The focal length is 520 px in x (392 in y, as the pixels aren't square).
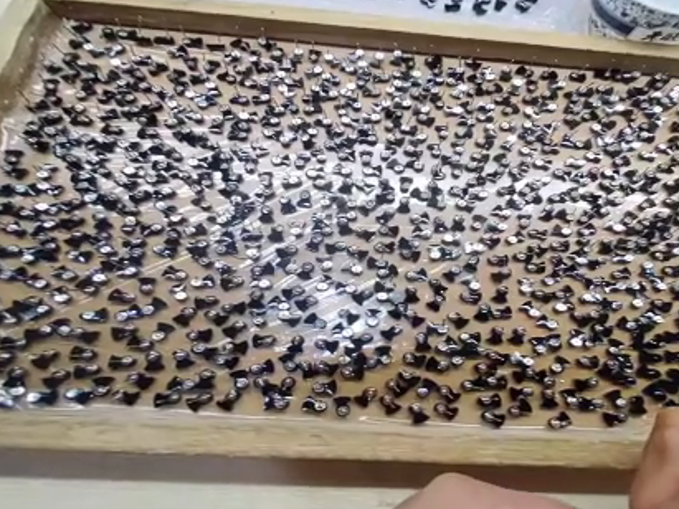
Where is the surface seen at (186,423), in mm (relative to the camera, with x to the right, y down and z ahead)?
(-53, 82, 215)

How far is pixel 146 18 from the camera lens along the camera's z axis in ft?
0.92

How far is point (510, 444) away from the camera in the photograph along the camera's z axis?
0.20 metres

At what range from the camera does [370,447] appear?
206 mm

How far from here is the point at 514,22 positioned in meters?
0.28

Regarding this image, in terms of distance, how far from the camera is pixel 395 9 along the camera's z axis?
0.29m

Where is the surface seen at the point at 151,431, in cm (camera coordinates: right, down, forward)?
(-6.5, 8.5, 21.6)

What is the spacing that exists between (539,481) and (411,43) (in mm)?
276

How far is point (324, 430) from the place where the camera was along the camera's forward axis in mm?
210

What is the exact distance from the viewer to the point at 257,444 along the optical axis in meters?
0.21

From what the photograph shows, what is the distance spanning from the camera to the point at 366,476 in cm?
20.9

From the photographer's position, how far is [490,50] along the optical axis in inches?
10.30

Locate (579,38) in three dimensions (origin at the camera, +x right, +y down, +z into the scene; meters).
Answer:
(0.132, -0.158, 0.256)
